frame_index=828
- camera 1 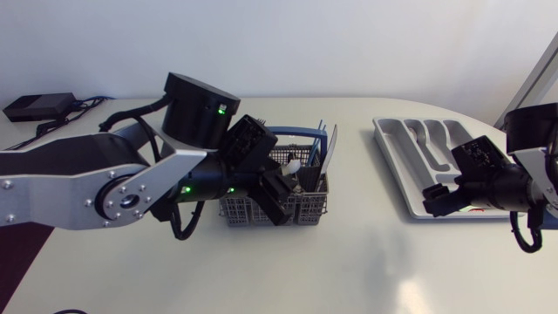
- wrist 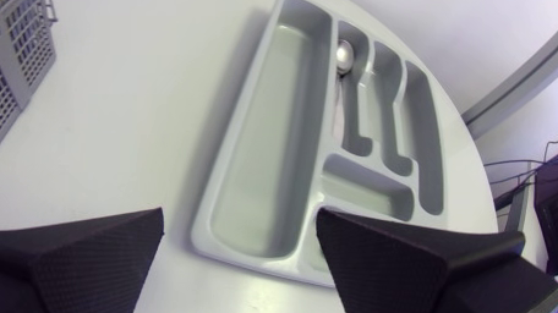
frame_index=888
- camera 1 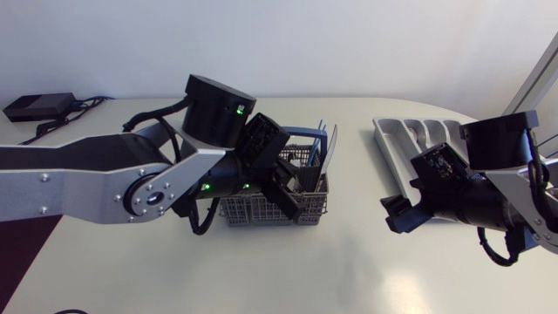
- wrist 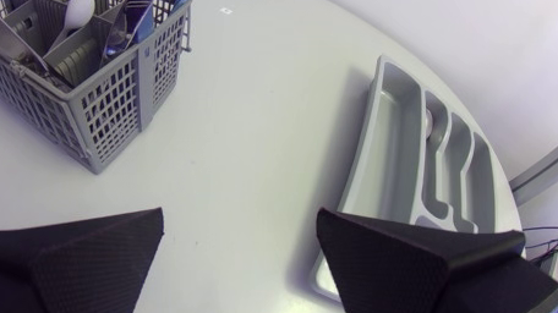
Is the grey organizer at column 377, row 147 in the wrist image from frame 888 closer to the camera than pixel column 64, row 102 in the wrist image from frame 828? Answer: Nope.
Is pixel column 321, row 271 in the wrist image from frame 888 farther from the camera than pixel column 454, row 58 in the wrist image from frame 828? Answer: Nope.
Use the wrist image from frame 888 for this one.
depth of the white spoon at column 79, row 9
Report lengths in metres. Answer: 0.148
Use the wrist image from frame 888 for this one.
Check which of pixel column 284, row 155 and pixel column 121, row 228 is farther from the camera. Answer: pixel column 284, row 155
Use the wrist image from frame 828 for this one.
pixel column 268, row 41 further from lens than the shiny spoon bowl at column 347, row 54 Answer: Nope.
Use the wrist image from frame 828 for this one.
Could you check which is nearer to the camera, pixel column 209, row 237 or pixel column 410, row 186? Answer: pixel column 209, row 237
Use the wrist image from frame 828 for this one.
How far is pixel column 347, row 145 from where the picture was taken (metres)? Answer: 0.327
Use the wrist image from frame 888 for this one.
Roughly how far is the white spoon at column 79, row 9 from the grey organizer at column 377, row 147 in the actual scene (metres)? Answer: 0.376
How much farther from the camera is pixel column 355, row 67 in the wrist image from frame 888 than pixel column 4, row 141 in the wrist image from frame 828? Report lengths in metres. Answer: 0.291
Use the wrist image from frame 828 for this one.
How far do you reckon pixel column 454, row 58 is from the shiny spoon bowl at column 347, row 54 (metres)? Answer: 0.508
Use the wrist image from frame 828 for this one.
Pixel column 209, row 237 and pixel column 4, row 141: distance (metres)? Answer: 0.225
